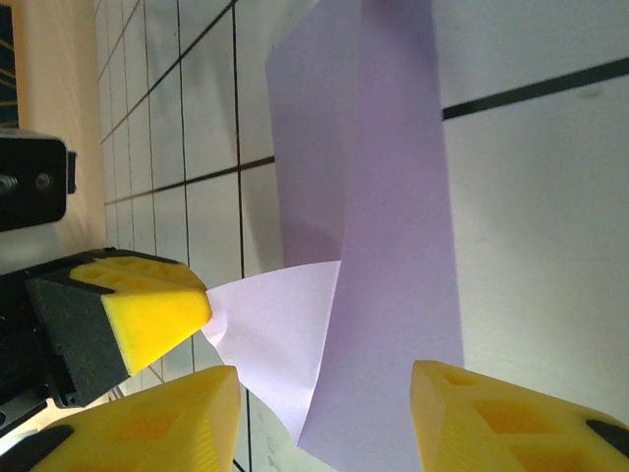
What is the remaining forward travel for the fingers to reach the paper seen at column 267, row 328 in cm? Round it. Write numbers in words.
seven centimetres

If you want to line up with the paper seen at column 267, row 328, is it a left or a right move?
left

